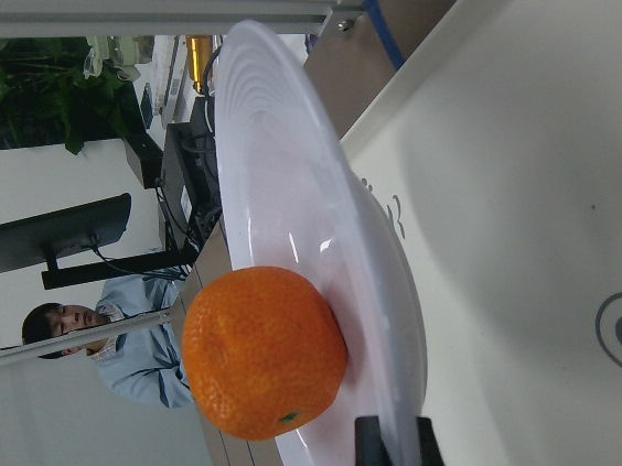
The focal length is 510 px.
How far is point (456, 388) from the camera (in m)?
0.327
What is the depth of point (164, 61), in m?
0.971
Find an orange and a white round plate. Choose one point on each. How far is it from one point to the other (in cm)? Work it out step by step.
Orange: at (266, 358), depth ≈ 17.3 cm
White round plate: at (300, 214), depth ≈ 22.8 cm
Offset in the image plane ≈ 5.4 cm
Depth offset = 22.8 - 17.3 = 5.5 cm
Distance = √(offset in the image plane² + depth offset²) = √(5.4² + 5.5²) = 7.7 cm
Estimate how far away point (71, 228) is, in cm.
98.4
